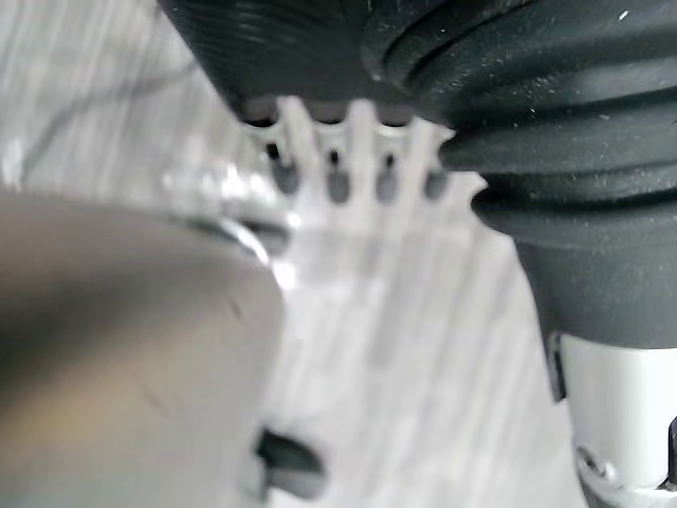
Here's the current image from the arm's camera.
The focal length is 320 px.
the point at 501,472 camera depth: 66.1 centimeters.
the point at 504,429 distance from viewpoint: 65.4 centimeters.
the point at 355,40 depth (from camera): 6.8 centimeters.
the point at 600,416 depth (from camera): 8.1 centimeters.
